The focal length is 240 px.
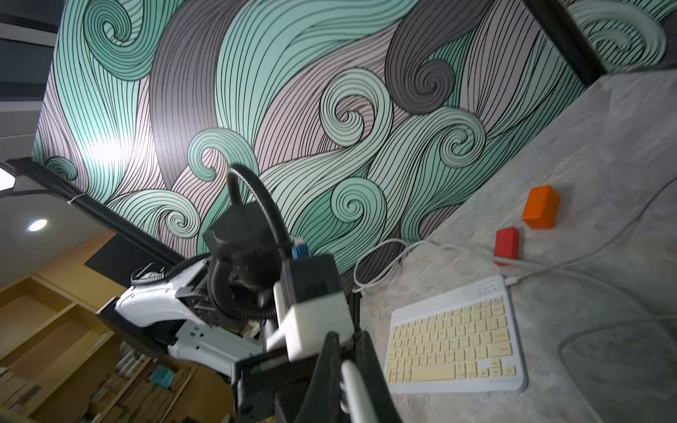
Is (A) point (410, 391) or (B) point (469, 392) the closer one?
(B) point (469, 392)

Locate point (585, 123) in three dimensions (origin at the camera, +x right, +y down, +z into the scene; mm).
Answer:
(412, -138, 406)

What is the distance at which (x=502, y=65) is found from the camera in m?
0.507

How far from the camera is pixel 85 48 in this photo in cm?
56.0

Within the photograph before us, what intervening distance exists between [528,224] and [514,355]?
18.0 cm

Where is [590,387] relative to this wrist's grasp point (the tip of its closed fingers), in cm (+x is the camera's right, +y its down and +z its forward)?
(23.2, 10.7, 12.9)

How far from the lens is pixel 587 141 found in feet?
1.246

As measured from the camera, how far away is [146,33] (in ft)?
1.769

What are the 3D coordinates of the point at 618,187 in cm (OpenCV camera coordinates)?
(35.3, -2.6, 30.5)

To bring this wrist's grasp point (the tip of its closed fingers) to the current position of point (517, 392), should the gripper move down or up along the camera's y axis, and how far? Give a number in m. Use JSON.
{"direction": "down", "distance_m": 0.142}

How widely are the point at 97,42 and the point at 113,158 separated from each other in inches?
10.33

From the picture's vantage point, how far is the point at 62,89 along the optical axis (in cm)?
60.2

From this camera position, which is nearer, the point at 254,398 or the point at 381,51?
the point at 254,398

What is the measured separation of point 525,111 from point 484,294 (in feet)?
1.364

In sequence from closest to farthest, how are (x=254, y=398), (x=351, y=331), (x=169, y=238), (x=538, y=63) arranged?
(x=351, y=331) < (x=254, y=398) < (x=538, y=63) < (x=169, y=238)

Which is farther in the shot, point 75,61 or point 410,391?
point 75,61

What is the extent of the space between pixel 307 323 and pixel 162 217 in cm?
79.9

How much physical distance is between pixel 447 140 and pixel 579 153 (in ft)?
0.792

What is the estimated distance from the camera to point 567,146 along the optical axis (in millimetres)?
407

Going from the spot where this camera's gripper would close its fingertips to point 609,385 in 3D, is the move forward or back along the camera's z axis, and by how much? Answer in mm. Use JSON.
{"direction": "forward", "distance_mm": 120}

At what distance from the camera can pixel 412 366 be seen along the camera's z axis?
39.9cm

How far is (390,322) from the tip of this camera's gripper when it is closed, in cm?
45.5

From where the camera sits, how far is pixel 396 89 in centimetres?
54.2

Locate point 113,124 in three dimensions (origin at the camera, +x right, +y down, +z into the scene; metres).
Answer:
(-0.613, -0.207, 0.627)

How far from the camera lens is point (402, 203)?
0.636 metres

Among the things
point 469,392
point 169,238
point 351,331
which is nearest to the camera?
point 351,331

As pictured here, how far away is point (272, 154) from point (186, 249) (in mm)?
428
